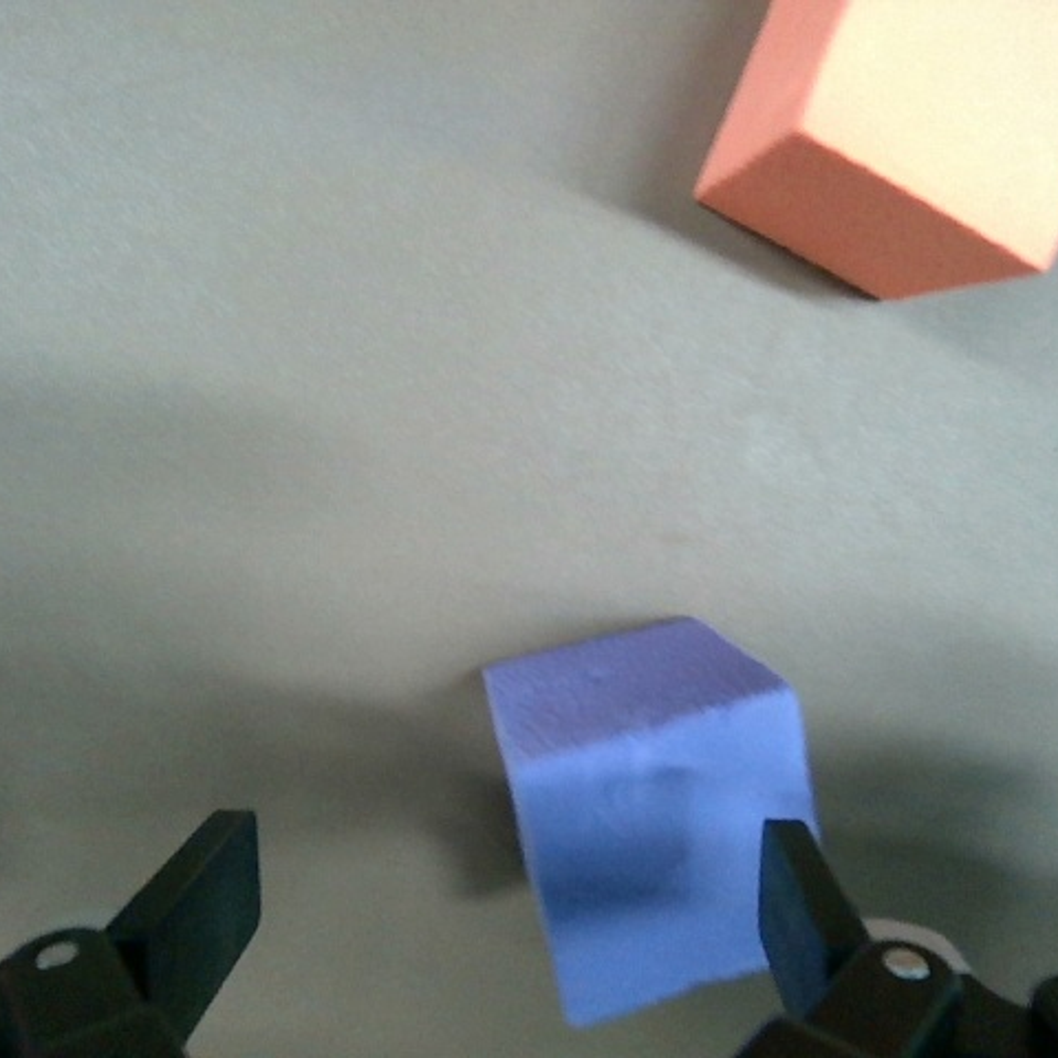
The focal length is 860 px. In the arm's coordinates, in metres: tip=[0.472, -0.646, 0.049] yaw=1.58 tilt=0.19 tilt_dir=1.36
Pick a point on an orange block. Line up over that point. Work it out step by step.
Orange block: pixel (933, 133)
Where the gripper would land: (482, 751)
Error right in the image ≈ 0.082 m
Error up in the image ≈ 0.135 m
Image right, in the arm's axes = (cos(yaw), sin(yaw)) = (cos(1.58), sin(1.58)) = (-0.009, 1.000)
Image up, in the arm's axes = (-sin(yaw), cos(yaw)) = (-1.000, -0.009)
Move = error right × image right + error up × image up = 0.082 × (-0.009, 1.000) + 0.135 × (-1.000, -0.009) = (-0.136, 0.081) m
Goal = tip + move = (0.472, -0.646) + (-0.136, 0.081) = (0.336, -0.565) m
Distance to move = √((-0.136)² + 0.081²) = 0.158 m
Lined up before the move (within 0.02 m)? 0.158 ≥ 0.02, so no
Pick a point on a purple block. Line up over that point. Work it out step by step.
Purple block: pixel (649, 838)
Where the gripper would land: (482, 751)
Error right in the image ≈ 0.026 m
Error up in the image ≈ 0.006 m (measured parallel to the ground, though from here the point appears below the landing spot)
Image right, in the arm's axes = (cos(yaw), sin(yaw)) = (cos(1.58), sin(1.58)) = (-0.009, 1.000)
Image up, in the arm's axes = (-sin(yaw), cos(yaw)) = (-1.000, -0.009)
Move = error right × image right + error up × image up = 0.026 × (-0.009, 1.000) + 0.006 × (-1.000, -0.009) = (-0.006, 0.026) m
Goal = tip + move = (0.472, -0.646) + (-0.006, 0.026) = (0.466, -0.620) m
Distance to move = √((-0.006)² + 0.026²) = 0.027 m
Lined up before the move (within 0.02 m)? 0.027 ≥ 0.02, so no
